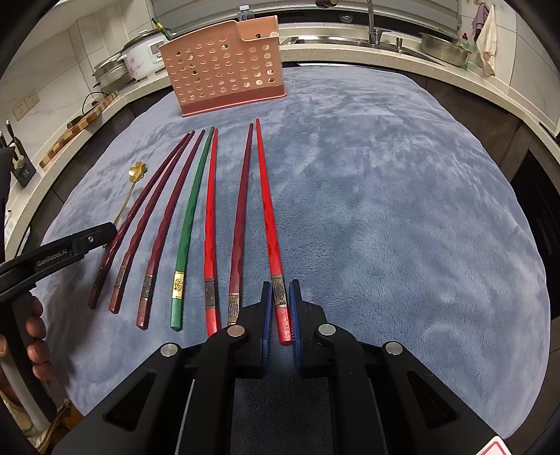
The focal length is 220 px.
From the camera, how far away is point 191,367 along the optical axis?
0.064 metres

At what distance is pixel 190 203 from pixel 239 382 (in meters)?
0.142

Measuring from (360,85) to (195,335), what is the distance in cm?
41.1

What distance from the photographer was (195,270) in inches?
5.45

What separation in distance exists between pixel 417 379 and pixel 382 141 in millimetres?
207

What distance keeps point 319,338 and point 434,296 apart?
3.29 inches

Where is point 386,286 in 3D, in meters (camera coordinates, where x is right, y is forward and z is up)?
(0.061, 0.114, -0.030)

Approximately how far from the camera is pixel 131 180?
8.42 inches

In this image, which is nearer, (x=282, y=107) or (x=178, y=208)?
(x=178, y=208)

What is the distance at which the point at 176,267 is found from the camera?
0.451 feet

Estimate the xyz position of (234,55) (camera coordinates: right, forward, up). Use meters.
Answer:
(-0.067, 0.223, 0.256)

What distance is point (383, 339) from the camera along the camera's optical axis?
98mm

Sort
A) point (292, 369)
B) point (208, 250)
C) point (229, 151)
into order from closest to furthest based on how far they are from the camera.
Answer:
point (292, 369)
point (208, 250)
point (229, 151)

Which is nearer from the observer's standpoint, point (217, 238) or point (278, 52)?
point (217, 238)

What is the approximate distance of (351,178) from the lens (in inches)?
6.47

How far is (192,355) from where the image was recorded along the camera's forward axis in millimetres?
69

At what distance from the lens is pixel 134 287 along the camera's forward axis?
0.136m

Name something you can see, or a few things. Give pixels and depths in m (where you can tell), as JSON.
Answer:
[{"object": "blue-grey cloth", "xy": [385, 195], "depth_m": 0.149}, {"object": "metal bowl", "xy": [445, 47]}]
